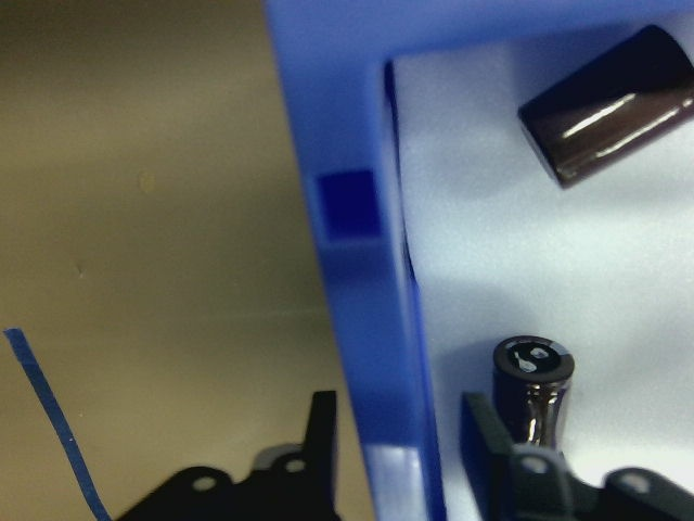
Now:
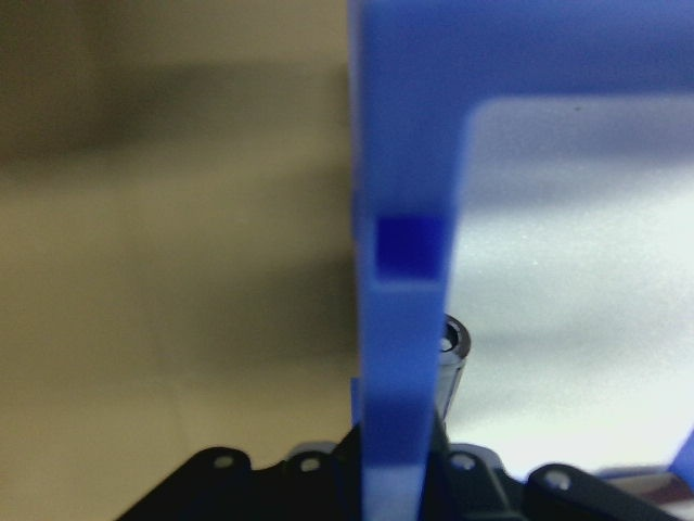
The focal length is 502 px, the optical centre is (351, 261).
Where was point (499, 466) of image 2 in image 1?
on the gripper
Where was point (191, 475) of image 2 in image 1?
on the gripper
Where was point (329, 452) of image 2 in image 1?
on the gripper
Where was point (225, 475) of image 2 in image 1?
on the gripper
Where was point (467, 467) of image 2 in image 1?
on the gripper
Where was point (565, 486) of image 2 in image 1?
on the gripper
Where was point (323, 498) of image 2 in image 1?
on the gripper
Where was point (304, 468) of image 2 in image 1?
on the gripper
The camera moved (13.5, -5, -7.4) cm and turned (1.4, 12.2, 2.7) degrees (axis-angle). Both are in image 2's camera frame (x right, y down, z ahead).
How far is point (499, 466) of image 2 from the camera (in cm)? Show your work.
Match in image 1: it moves with the camera, so can't triangulate
Depth by eye ≈ 11.6 cm
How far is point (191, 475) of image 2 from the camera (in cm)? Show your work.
Match in image 1: it moves with the camera, so can't triangulate
Depth by eye ≈ 10.4 cm
